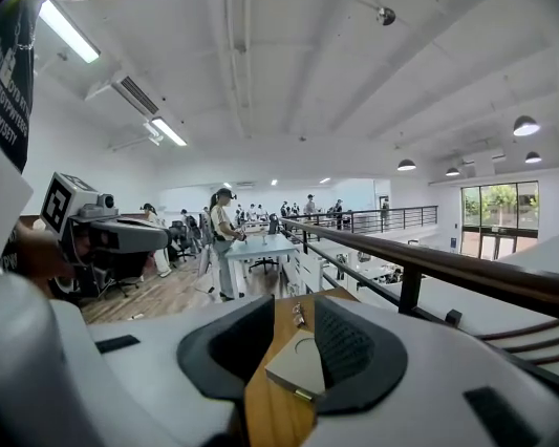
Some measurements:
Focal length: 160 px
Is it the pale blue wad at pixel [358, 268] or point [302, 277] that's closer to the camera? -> no pale blue wad in this image
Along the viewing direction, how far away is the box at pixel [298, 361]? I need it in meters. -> 0.35
